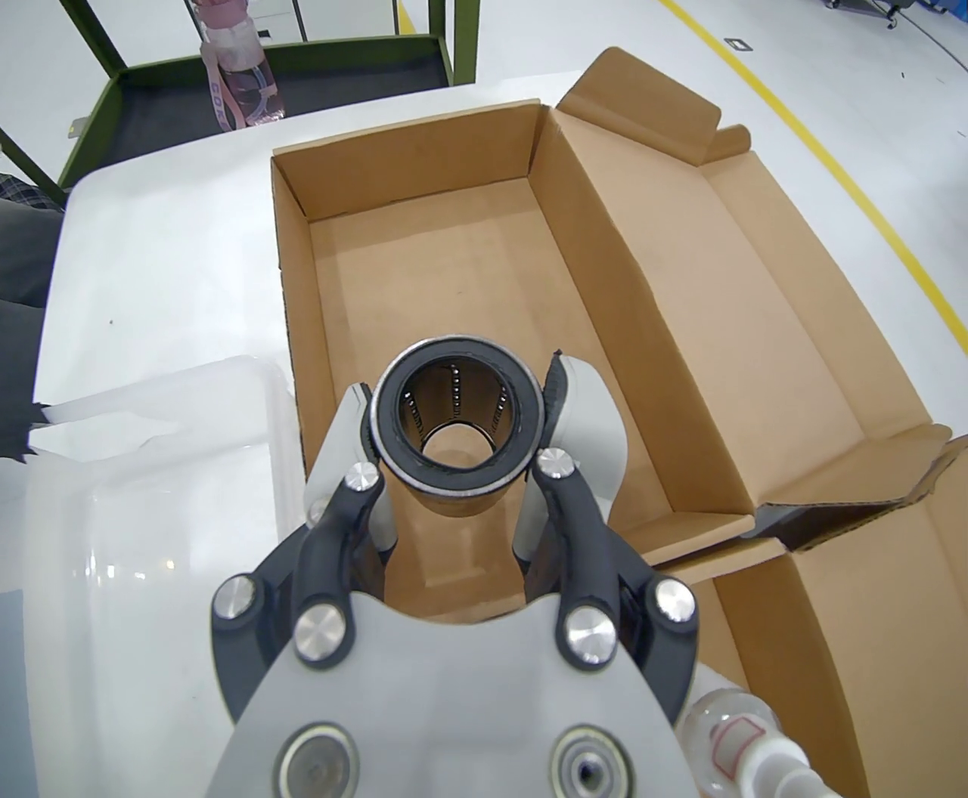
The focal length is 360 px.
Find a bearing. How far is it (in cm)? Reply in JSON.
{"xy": [454, 474], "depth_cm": 10.2}
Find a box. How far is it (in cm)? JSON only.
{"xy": [454, 251], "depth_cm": 30.1}
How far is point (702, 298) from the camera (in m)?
0.229
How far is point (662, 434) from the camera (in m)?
0.227
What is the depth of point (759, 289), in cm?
29.1
